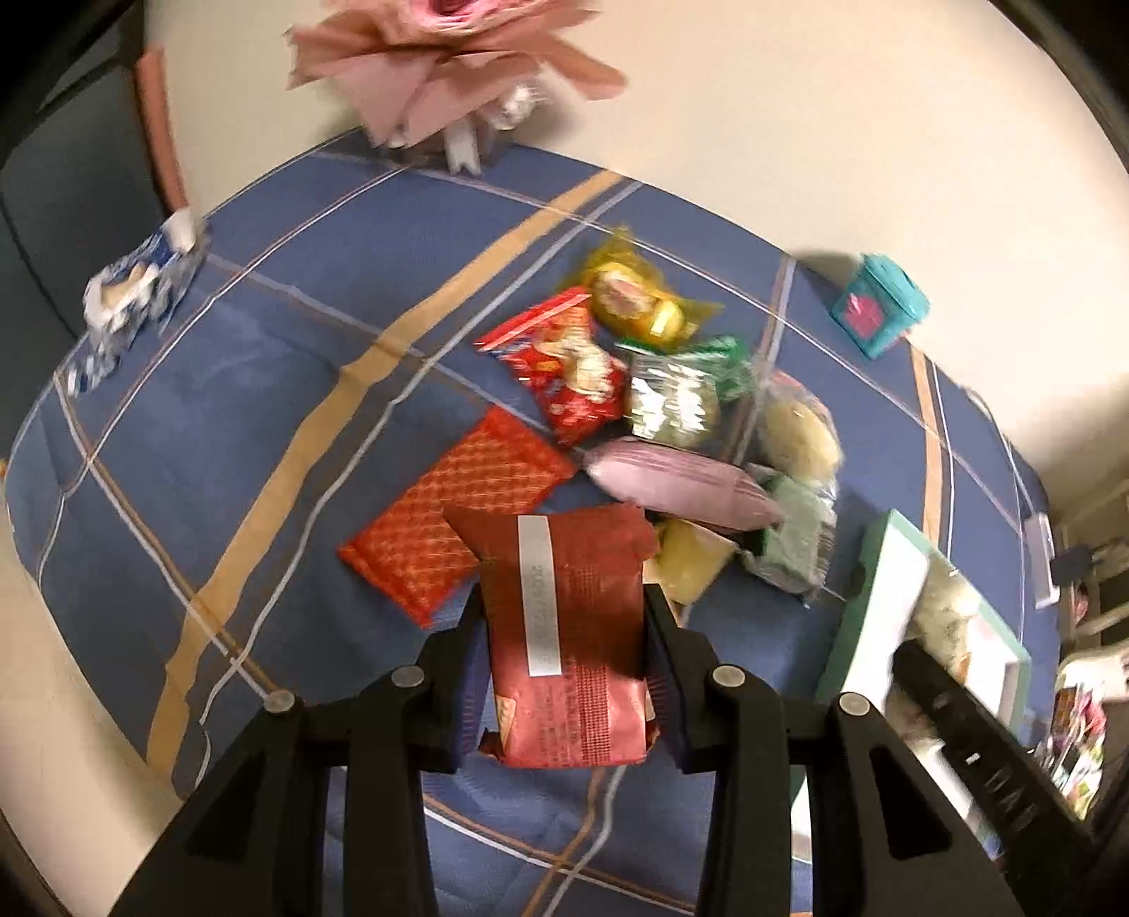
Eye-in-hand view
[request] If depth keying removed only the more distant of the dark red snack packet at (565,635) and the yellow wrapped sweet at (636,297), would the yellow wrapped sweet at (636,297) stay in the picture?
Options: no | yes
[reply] no
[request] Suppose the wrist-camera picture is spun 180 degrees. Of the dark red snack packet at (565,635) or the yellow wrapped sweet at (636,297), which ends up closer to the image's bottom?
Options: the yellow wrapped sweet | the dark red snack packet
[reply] the yellow wrapped sweet
